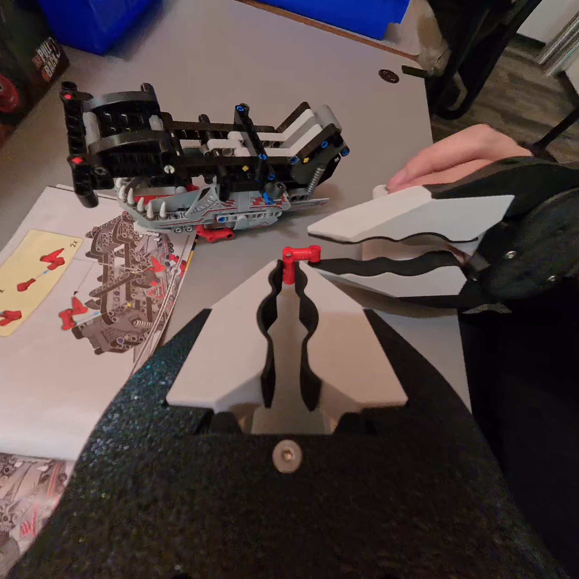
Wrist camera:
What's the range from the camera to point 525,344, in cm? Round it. ~22 centimeters
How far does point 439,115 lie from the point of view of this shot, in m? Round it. ~1.02 meters
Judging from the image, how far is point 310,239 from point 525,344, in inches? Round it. ~8 inches
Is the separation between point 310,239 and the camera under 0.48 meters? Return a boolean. True
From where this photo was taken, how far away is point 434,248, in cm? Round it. ~17 centimeters
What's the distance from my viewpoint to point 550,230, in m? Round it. ~0.13 meters
